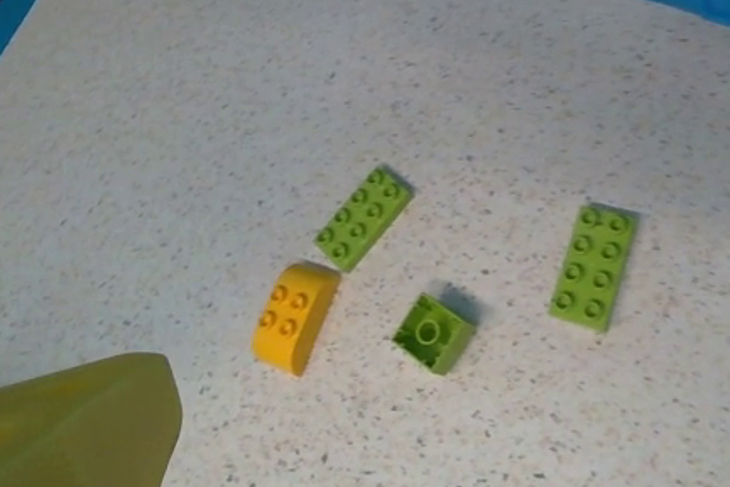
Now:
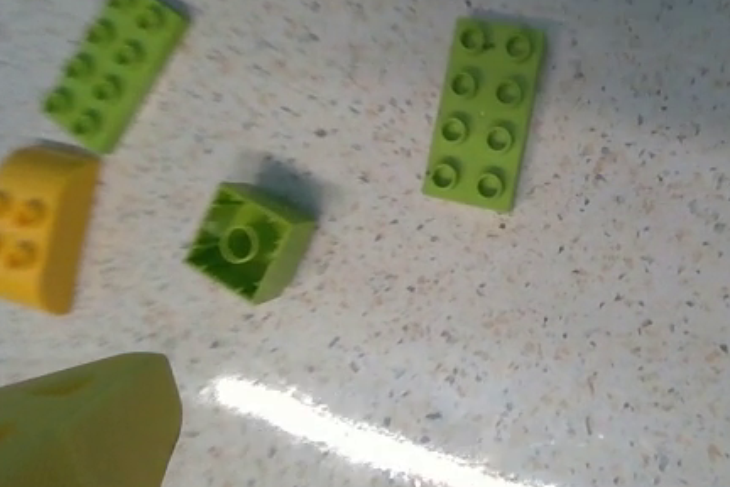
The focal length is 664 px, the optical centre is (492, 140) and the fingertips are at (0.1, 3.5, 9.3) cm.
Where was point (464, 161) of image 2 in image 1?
[577, 293]
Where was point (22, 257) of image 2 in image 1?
[288, 329]
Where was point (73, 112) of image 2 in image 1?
[333, 243]
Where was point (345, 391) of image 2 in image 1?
[479, 451]
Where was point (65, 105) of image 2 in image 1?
[329, 238]
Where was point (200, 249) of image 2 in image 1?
[400, 334]
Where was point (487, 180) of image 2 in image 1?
[591, 306]
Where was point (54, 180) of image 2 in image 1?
[315, 283]
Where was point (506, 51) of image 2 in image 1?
[609, 227]
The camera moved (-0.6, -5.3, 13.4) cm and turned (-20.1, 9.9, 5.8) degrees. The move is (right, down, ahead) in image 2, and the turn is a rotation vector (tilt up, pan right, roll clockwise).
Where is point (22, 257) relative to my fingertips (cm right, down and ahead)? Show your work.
Same point in image 1: (288, 329)
Lens distortion: small
With the camera's turn undone = (288, 329) rotated by (20.1, -9.9, -5.8) degrees = (175, 121)
Parallax in x = 175 − 22 = 153 px
Pixels from centre = 175 − 492 = -317 px
Depth = (focal length × move right − pixels from centre × move ahead) ÷ parallax = (664 × (-0.6) − (-317) × 13.4) ÷ 153 = (-398.4 − (-4247.8)) ÷ 153 = 3849.4 ÷ 153 = 25.2 cm
Right of the camera ≈ -18.1 cm
Down from the camera ≈ 4.5 cm
Offset = (right, down, depth) − fingertips = (-18.1, 4.5, 25.2) − (0.1, 3.5, 9.3) = (-18.2, 1.0, 15.9) cm
Between the fingers? no
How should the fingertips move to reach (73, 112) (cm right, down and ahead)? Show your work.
Same point in image 1: (333, 243)
Lens distortion: small
With the camera's turn undone = (333, 243) rotated by (20.1, -9.9, -5.8) degrees = (203, 29)
Parallax in x = 203 − 73 = 130 px
Pixels from centre = 203 − 492 = -289 px
Depth = (focal length × move right − pixels from centre × move ahead) ÷ parallax = (664 × (-0.6) − (-289) × 13.4) ÷ 130 = (-398.4 − (-3872.6)) ÷ 130 = 3474.2 ÷ 130 = 26.7 cm
Right of the camera ≈ -17.1 cm
Down from the camera ≈ -1.1 cm
Offset = (right, down, depth) − fingertips = (-17.1, -1.1, 26.7) − (0.1, 3.5, 9.3) = (-17.2, -4.6, 17.4) cm
Between the fingers? no
